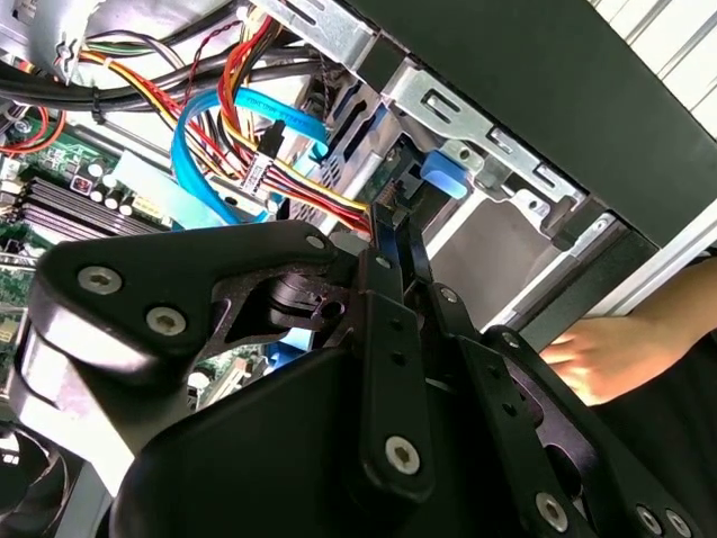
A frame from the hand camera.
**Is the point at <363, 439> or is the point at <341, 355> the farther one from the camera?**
the point at <341, 355>

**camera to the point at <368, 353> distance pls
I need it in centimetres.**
8cm

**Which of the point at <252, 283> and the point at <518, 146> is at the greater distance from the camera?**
the point at <518, 146>

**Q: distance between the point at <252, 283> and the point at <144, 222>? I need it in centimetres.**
23cm

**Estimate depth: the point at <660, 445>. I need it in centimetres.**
50cm

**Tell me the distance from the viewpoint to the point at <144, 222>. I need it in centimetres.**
29cm

